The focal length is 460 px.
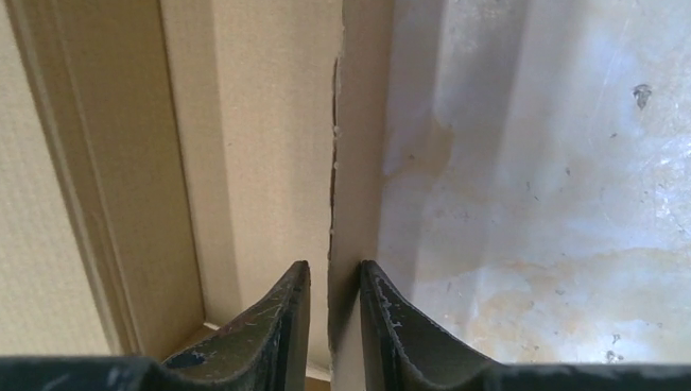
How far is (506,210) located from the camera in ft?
0.46

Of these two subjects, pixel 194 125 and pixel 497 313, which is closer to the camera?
pixel 497 313

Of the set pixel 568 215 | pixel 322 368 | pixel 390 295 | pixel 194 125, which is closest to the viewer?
pixel 390 295

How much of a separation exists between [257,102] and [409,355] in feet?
0.38

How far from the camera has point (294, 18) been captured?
0.14 meters

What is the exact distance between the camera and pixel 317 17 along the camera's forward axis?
142 millimetres

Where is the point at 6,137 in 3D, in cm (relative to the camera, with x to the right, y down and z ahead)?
(-9.8, -1.7, 13.2)

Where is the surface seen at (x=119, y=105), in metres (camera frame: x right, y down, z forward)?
(-0.076, -0.030, 0.155)

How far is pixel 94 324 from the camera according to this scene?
0.544 ft

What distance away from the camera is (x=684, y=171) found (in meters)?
0.12

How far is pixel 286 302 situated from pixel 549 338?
0.10 m

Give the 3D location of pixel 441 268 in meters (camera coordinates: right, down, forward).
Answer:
(0.033, 0.025, 0.160)

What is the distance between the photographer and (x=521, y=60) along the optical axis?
0.400ft

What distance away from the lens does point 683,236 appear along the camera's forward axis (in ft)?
0.40

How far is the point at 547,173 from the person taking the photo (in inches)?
5.15

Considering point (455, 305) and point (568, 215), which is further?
point (455, 305)

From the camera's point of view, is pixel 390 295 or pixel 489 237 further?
pixel 489 237

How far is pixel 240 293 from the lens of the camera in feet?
0.71

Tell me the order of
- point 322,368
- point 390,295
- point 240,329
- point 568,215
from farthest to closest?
point 322,368 → point 568,215 → point 390,295 → point 240,329

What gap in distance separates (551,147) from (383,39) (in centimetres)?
5.6

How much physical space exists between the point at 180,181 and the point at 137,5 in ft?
0.23

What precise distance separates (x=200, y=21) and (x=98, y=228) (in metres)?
0.08

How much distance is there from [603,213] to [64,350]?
195 mm
